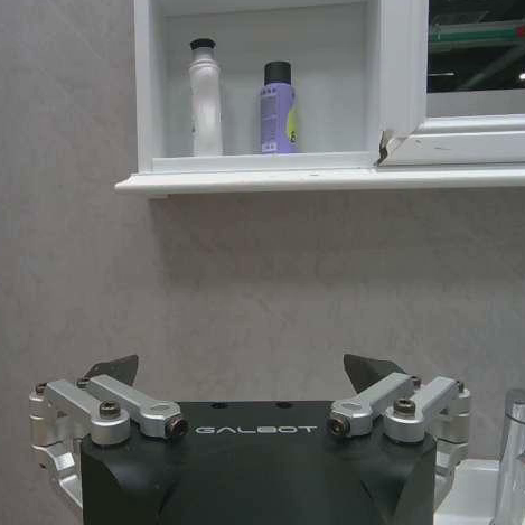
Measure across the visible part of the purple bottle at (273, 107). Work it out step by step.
True size ~ 4.2 cm
Opposite edges: (260, 107), (293, 107)
Size in pixels = 293 - 260 = 33 px
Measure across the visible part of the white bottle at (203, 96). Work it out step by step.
True size ~ 3.5 cm
Opposite edges: (191, 97), (219, 96)
Size in pixels = sqrt((219 - 191)**2 + (97 - 96)**2) = 28 px
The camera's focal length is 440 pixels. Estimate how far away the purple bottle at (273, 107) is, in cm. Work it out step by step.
Depth = focal length * true size / size in pixels = 440 * 4.2 / 33 = 56.0 cm
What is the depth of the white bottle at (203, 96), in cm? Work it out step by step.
Depth = focal length * true size / size in pixels = 440 * 3.5 / 28 = 55.0 cm
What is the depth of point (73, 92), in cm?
64.0
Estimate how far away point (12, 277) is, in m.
0.679
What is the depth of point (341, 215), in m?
0.600
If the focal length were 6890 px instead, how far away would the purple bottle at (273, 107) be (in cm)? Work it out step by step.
Depth = focal length * true size / size in pixels = 6890 * 4.2 / 33 = 876.9 cm
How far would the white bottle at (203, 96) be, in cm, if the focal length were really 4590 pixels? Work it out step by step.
Depth = focal length * true size / size in pixels = 4590 * 3.5 / 28 = 573.8 cm
